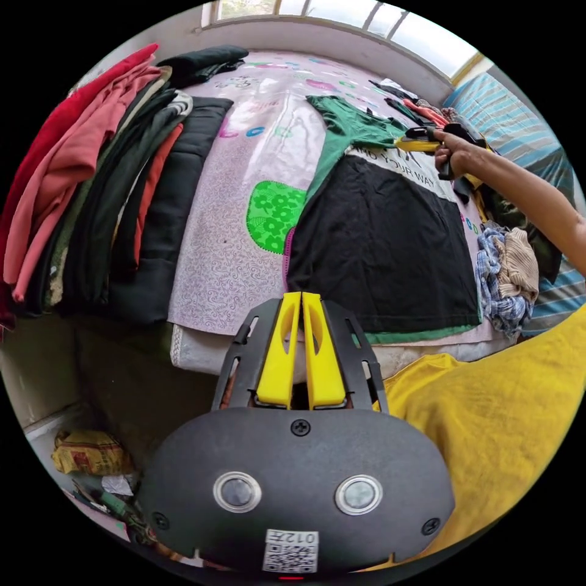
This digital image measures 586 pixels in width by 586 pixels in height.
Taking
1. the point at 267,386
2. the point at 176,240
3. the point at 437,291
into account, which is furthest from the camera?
the point at 437,291

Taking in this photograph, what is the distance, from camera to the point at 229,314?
0.672 ft

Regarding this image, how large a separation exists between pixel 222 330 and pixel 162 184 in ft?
0.866

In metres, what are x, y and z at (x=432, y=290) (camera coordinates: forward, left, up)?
(0.288, -0.284, 0.015)

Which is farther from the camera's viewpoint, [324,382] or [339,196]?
[339,196]

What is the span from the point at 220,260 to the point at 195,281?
0.153 feet

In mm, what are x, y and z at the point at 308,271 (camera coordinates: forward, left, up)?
(241, -18, 38)

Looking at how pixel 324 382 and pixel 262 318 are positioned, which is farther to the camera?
pixel 262 318

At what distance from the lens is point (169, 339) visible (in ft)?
0.687

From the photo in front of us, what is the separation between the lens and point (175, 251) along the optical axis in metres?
0.210

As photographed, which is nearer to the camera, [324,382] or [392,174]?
[324,382]

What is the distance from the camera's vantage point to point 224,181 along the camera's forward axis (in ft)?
0.768

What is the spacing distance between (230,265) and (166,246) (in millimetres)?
110

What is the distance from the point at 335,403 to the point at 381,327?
0.231 m

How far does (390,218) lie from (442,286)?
192mm

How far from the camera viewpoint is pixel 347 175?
0.921 ft

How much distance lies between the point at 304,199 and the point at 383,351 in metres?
0.290

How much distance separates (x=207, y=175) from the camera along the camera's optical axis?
0.790 ft

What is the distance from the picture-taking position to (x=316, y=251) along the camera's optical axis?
24.7 centimetres

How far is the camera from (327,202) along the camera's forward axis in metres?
0.262

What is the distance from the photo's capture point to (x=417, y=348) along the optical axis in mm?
269

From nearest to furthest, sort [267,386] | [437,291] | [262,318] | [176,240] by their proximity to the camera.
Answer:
[267,386]
[262,318]
[176,240]
[437,291]

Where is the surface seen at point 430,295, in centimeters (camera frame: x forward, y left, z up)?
(28.5, -27.5, 0.5)
